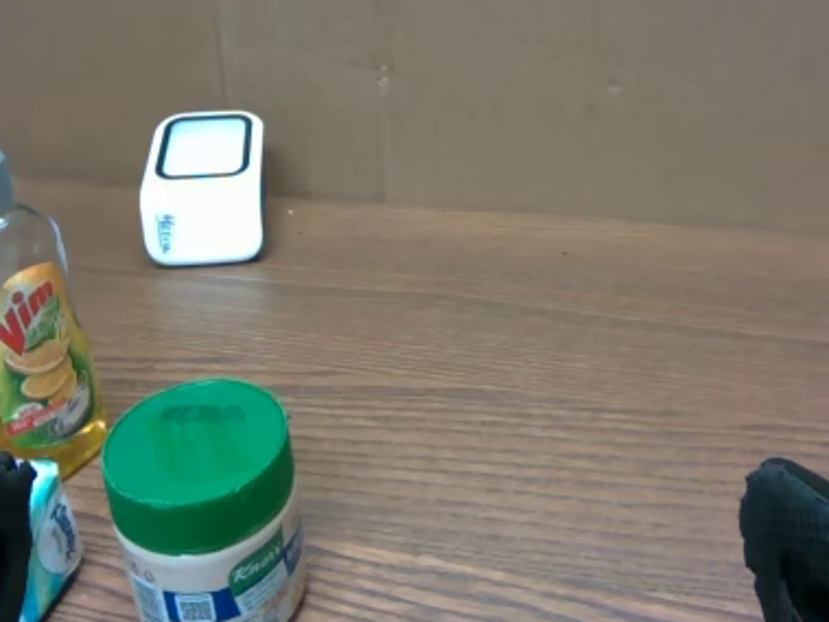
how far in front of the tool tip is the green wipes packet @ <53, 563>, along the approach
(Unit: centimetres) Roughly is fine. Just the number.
13
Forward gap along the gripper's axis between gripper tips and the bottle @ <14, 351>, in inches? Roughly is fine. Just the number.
7
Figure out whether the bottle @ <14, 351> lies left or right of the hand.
left
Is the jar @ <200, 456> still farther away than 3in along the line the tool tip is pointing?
yes
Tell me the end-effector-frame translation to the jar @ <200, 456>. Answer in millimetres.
left: 72; down: 102; forward: 119
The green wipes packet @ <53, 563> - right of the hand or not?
no
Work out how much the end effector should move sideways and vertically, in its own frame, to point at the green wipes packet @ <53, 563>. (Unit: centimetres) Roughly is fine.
left: 14; down: 17
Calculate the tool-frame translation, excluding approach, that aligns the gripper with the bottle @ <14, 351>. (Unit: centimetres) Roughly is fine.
left: 17; down: 11
